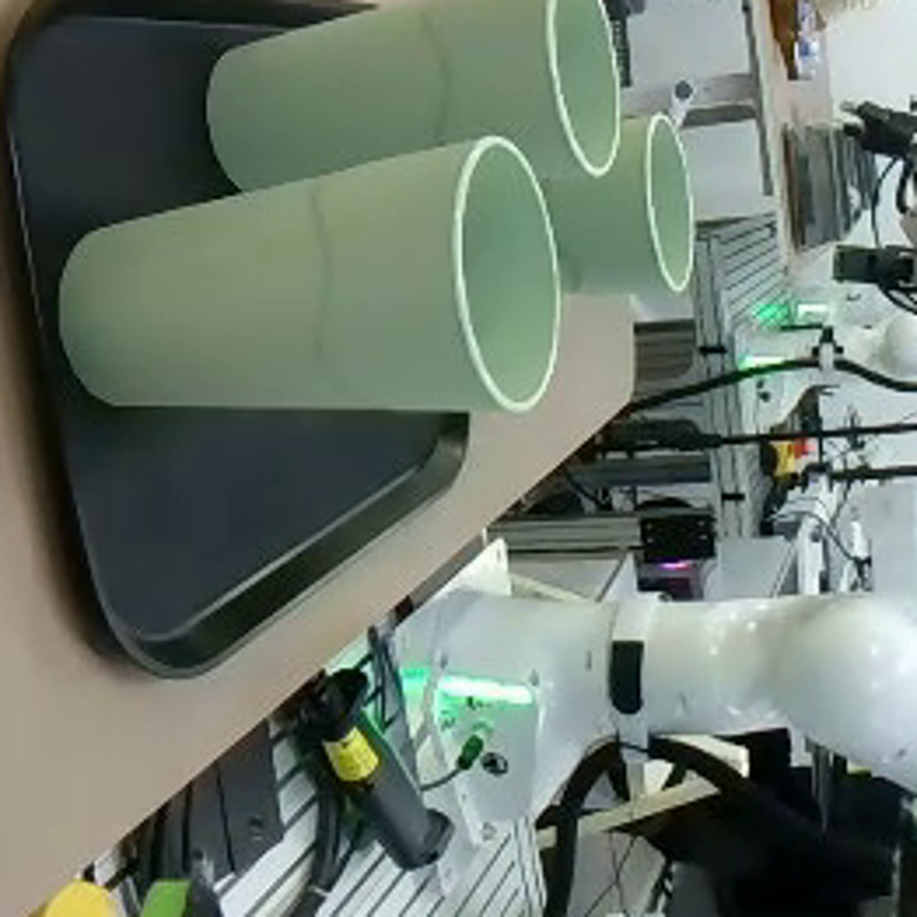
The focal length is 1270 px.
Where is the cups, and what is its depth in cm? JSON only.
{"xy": [313, 288], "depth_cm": 36.9}
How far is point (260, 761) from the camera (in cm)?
74.8
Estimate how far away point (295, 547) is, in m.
0.54
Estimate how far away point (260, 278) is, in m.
0.38
